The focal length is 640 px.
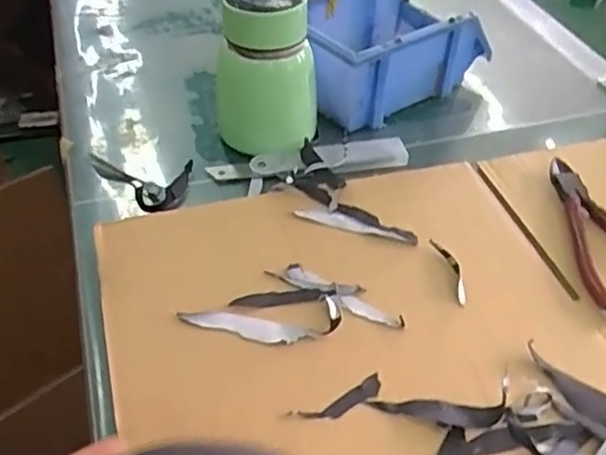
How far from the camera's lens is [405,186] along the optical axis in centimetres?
49.5

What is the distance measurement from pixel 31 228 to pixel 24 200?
0.040m

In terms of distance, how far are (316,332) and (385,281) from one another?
0.063 m

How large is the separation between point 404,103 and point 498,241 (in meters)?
0.191

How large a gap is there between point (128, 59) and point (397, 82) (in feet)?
0.897

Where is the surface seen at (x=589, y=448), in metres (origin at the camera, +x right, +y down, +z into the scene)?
(0.154, 0.118, 0.334)

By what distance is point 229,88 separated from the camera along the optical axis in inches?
21.65

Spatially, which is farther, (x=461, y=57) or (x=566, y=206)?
(x=461, y=57)

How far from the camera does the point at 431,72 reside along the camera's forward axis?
0.583m

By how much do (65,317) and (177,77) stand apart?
0.401 m

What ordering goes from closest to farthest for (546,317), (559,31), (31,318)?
(546,317) < (559,31) < (31,318)

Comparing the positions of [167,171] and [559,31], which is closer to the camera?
[167,171]

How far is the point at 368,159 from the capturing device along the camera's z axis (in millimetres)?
522

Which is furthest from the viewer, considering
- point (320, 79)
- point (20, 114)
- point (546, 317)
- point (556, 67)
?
point (20, 114)

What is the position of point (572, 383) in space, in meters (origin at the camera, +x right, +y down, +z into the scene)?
(0.157, 0.091, 0.365)

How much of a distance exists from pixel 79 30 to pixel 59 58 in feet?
0.243

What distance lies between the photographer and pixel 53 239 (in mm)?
809

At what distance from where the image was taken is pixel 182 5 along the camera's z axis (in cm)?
74.6

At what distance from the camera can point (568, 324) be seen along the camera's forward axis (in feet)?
1.301

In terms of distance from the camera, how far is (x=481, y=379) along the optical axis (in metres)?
0.360

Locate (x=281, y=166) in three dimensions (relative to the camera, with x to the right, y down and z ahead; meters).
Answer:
(-0.017, -0.049, 0.518)

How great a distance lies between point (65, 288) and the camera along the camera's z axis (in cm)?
84.3
